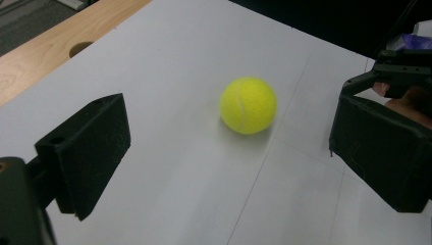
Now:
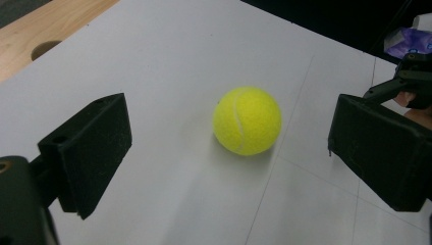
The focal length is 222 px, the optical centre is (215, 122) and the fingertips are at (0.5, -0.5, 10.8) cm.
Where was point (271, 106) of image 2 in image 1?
[267, 92]
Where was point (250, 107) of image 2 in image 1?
[250, 92]
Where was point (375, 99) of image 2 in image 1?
[356, 87]
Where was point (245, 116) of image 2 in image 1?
[245, 98]
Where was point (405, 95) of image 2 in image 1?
[381, 85]
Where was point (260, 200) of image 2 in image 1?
[258, 172]
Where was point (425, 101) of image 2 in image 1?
[400, 90]
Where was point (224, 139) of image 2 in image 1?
[228, 119]
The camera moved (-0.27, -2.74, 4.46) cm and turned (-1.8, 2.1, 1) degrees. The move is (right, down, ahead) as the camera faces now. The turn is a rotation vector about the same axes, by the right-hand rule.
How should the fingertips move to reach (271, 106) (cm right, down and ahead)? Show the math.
In image 1: (267, 92)
Lens distortion: small
With the camera's turn undone = (267, 92) rotated by (1.8, -2.1, -1) degrees = (258, 84)
Parallax in y = 84 - 106 = -22 px
Pixels from centre = 84 - 122 = -38 px
Depth = (focal length * move down - pixels from centre * move ahead) / parallax = (222 * (-2.74) - (-38) * 4.46) / (-22) = (-608.28 - (-169.48)) / (-22) = -438.8 / (-22) = 19.9 cm
Right of the camera = (x - centre x) * depth / focal length = (271 - 215) * 19.9 / 222 = 5.0 cm
Down from the camera = (y - centre y) * depth / focal length = (106 - 122) * 19.9 / 222 = -1.4 cm
From the fingertips = (right, down, depth) - fingertips = (5.0, -1.4, 19.9) - (0.5, -0.5, 10.8) = (4.5, -0.9, 9.1) cm
Would the fingertips close on that exact spot? no
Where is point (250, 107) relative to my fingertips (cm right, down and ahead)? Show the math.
In image 1: (250, 92)
Lens distortion: small
With the camera's turn undone = (250, 92) rotated by (1.8, -2.1, -1) degrees = (241, 84)
Parallax in y = 84 - 107 = -23 px
Pixels from centre = 84 - 122 = -38 px
Depth = (focal length * move down - pixels from centre * move ahead) / parallax = (222 * (-2.74) - (-38) * 4.46) / (-23) = (-608.28 - (-169.48)) / (-23) = -438.8 / (-23) = 19.1 cm
Right of the camera = (x - centre x) * depth / focal length = (250 - 215) * 19.1 / 222 = 3.0 cm
Down from the camera = (y - centre y) * depth / focal length = (107 - 122) * 19.1 / 222 = -1.3 cm
From the fingertips = (right, down, depth) - fingertips = (3.0, -1.3, 19.1) - (0.5, -0.5, 10.8) = (2.5, -0.8, 8.3) cm
Would the fingertips close on that exact spot? no
